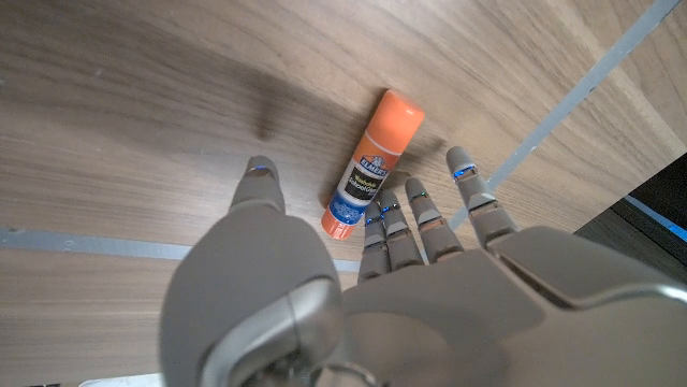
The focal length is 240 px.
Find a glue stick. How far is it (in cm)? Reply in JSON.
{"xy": [399, 114], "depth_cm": 13.6}
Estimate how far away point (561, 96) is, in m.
0.18
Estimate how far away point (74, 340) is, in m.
0.24
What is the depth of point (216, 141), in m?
0.14
